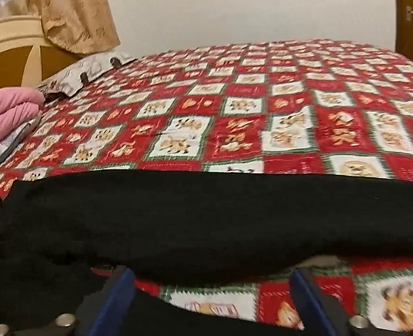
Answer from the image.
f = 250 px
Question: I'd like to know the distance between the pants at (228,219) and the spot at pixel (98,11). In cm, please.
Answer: 185.2

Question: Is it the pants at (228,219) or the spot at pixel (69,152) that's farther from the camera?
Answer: spot at pixel (69,152)

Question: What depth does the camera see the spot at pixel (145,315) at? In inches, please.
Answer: 6.6

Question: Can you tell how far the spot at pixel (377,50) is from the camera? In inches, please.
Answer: 36.4

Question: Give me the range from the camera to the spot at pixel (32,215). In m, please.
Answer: 0.291

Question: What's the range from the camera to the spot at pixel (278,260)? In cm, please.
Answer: 19.6

